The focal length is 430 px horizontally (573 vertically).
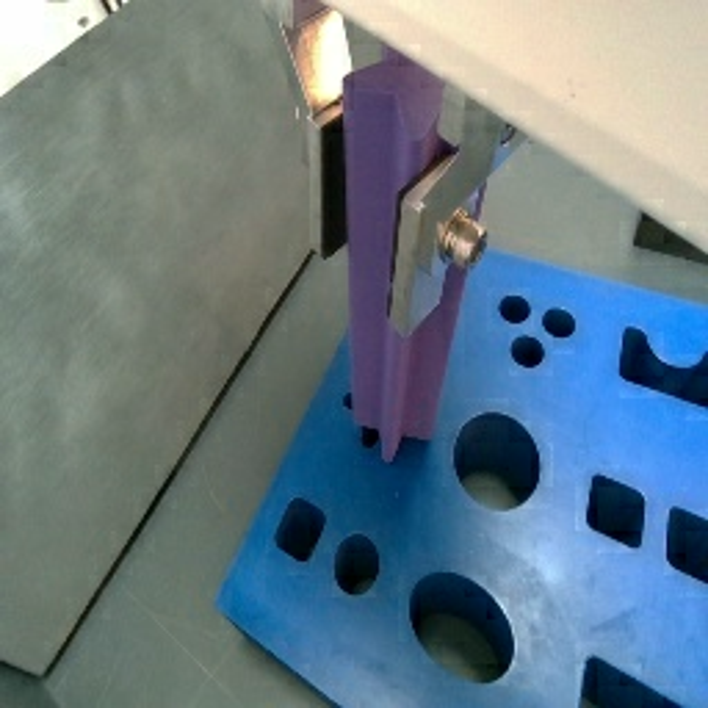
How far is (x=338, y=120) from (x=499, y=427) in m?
0.165

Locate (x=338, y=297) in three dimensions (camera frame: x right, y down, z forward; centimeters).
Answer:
(-0.6, -3.8, 37.3)

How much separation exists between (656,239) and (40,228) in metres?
0.448

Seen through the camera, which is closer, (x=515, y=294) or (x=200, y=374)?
(x=515, y=294)

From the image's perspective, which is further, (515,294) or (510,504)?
(515,294)

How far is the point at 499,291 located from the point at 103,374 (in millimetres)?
265

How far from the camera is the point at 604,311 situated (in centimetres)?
25.8

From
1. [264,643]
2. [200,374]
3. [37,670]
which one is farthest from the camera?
[200,374]

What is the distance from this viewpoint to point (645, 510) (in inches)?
7.85

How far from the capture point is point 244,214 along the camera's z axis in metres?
0.366

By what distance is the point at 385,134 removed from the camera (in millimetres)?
124

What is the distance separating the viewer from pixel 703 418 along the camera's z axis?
21.6 cm

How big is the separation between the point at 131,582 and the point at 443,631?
19.6 cm

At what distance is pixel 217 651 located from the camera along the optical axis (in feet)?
0.812

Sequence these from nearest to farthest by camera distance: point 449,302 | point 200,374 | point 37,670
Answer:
point 449,302, point 37,670, point 200,374

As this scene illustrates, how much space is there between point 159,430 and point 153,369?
33 mm

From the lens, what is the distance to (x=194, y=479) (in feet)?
1.005

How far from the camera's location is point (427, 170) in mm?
123

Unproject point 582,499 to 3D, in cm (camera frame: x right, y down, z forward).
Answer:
(11.4, 5.1, 20.7)

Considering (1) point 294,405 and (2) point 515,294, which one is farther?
(1) point 294,405

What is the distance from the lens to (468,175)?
115mm

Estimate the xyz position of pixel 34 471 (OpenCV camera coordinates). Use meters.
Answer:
(-0.189, 0.052, 0.260)

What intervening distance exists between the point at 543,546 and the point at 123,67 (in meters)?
0.370
